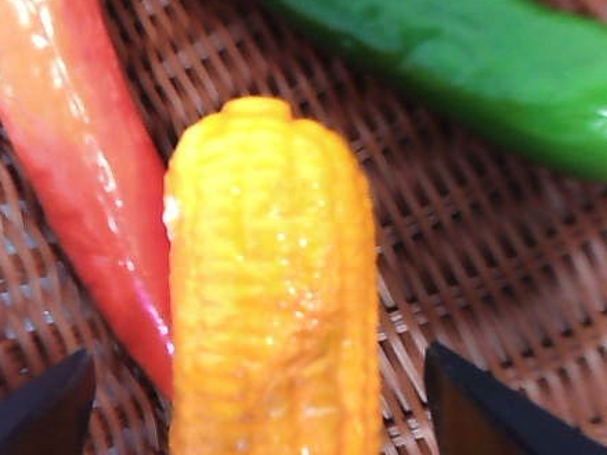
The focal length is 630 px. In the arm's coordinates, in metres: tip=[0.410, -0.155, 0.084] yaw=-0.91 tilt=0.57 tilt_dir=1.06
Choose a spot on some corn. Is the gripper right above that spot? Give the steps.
Corn: at (274, 436)
Spot straight below the gripper: (267, 363)
Error right in the picture ≈ 0.001 m
Error up in the picture ≈ -0.013 m
Picture right, in the arm's axes = (cos(yaw), sin(yaw)) = (cos(-0.91), sin(-0.91)) = (0.614, -0.790)
Picture up, in the arm's axes = (-sin(yaw), cos(yaw)) = (0.790, 0.614)
Move = error right × picture right + error up × picture up = 0.001 × (0.614, -0.790) + (-0.013) × (0.790, 0.614) = (-0.010, -0.009) m
Goal = tip + move = (0.410, -0.155) + (-0.010, -0.009) = (0.400, -0.164) m
Length of the move = √((-0.010)² + (-0.009)²) = 0.013 m
Lined up (within 0.02 m)? 0.013 < 0.02, so yes
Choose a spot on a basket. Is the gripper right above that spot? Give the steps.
Basket: at (553, 280)
Spot straight below the gripper: (267, 363)
Error right in the picture ≈ 0.062 m
Error up in the picture ≈ 0.018 m
Picture right, in the arm's axes = (cos(yaw), sin(yaw)) = (cos(-0.91), sin(-0.91)) = (0.614, -0.790)
Picture up, in the arm's axes = (-sin(yaw), cos(yaw)) = (0.790, 0.614)
Move = error right × picture right + error up × picture up = 0.062 × (0.614, -0.790) + 0.018 × (0.790, 0.614) = (0.052, -0.038) m
Goal = tip + move = (0.410, -0.155) + (0.052, -0.038) = (0.462, -0.193) m
Length of the move = √(0.052² + (-0.038)²) = 0.064 m
Lined up (within 0.02 m)? 0.064 ≥ 0.02, so no
